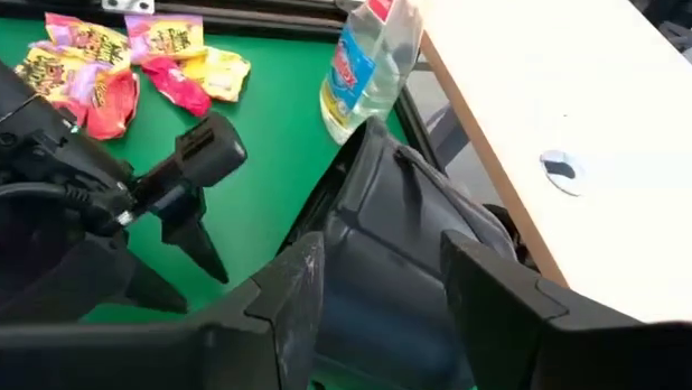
Input: what is distance of point (678, 155) to the camera
(in millimetres)
Output: Point (678, 155) appears at a camera distance of 604 mm.
Input: Taking depth into account, what's the distance between point (678, 155) and point (366, 323) in millimetres?
Output: Between point (678, 155) and point (366, 323), the distance is 708 mm.
Input: Is point (315, 308) more in the foreground than point (366, 323)?
Output: Yep.
